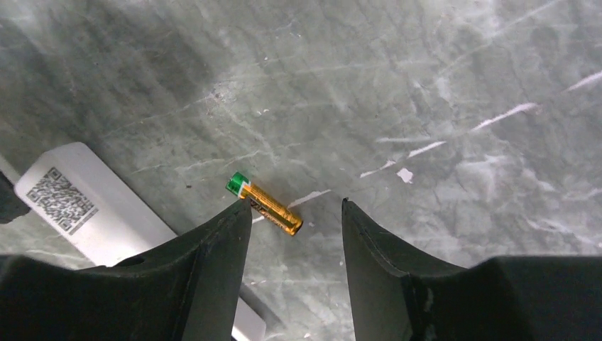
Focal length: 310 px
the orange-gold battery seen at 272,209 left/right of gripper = left
